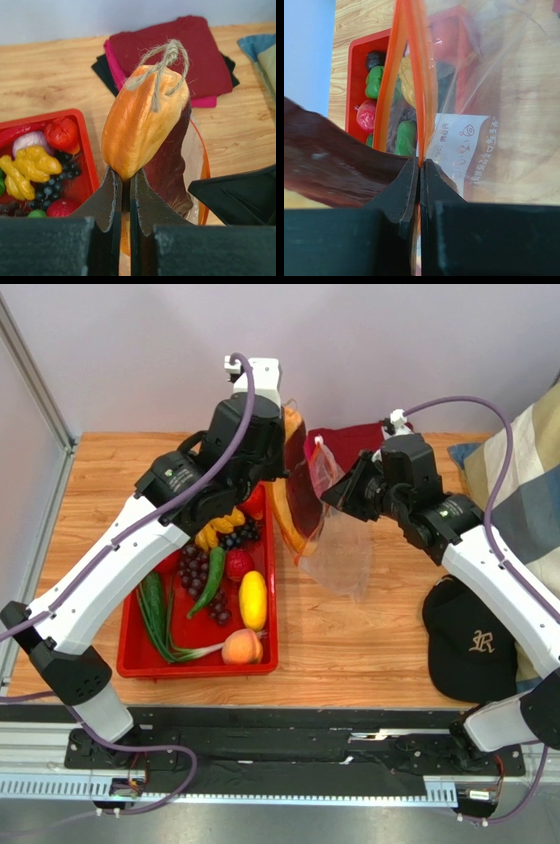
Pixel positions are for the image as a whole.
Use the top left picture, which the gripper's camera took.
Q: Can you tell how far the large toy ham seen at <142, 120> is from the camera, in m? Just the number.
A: 0.111
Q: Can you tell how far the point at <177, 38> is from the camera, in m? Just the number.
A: 0.611
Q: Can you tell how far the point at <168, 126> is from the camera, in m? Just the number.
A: 0.121
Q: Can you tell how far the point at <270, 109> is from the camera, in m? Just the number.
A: 0.632
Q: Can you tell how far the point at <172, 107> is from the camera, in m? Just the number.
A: 0.118
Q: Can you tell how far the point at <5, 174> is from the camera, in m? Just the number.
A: 0.466
